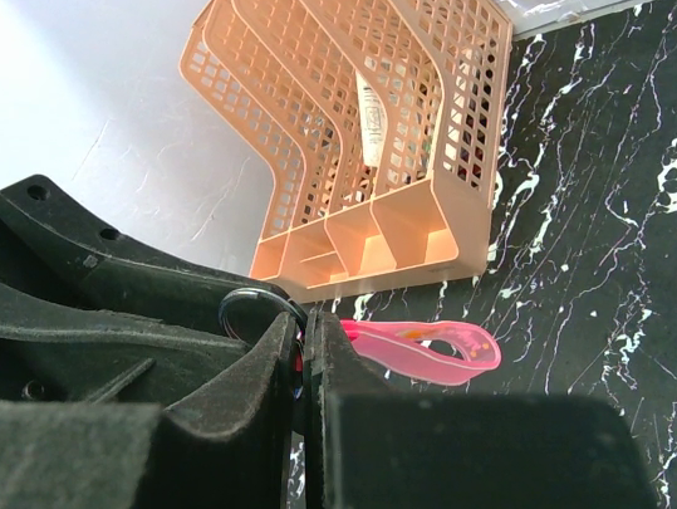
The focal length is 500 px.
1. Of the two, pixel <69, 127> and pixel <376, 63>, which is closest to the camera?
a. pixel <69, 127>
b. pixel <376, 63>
b
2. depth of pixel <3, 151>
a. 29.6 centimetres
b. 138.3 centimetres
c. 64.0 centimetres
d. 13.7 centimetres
c
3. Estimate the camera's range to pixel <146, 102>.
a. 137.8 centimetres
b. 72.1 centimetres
b
